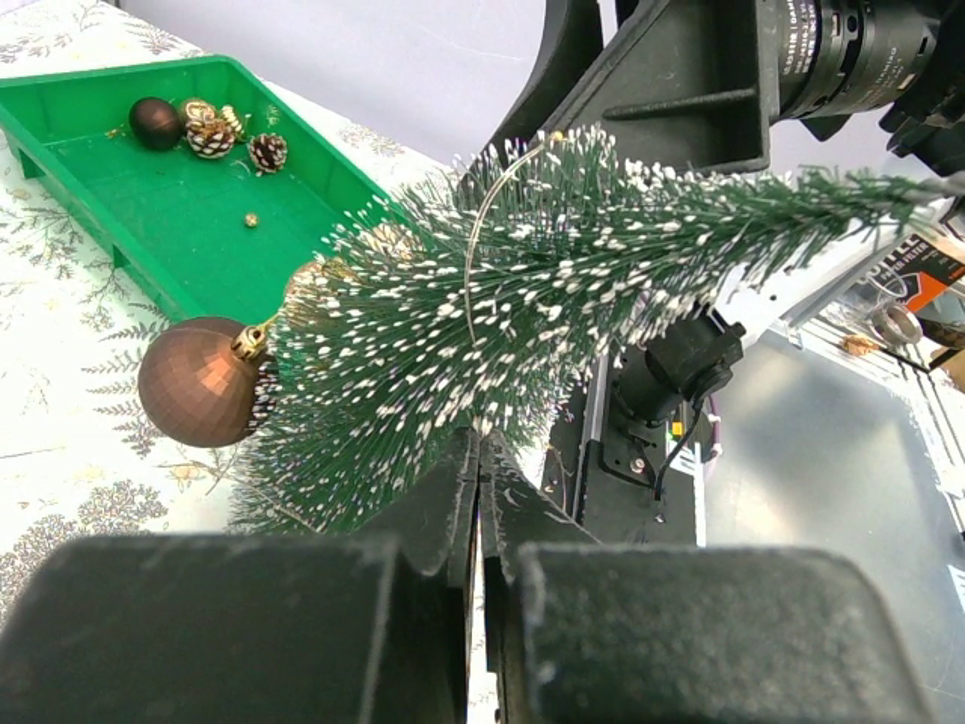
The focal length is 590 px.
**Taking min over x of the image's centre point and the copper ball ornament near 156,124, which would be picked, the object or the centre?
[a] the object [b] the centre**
[a]

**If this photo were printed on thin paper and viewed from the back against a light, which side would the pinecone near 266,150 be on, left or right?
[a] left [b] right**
[b]

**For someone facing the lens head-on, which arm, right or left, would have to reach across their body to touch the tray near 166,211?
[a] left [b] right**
[a]

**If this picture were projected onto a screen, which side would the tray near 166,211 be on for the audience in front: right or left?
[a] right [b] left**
[b]

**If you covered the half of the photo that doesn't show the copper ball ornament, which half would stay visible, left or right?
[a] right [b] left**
[b]

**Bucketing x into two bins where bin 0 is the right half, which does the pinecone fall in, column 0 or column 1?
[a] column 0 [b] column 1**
[b]

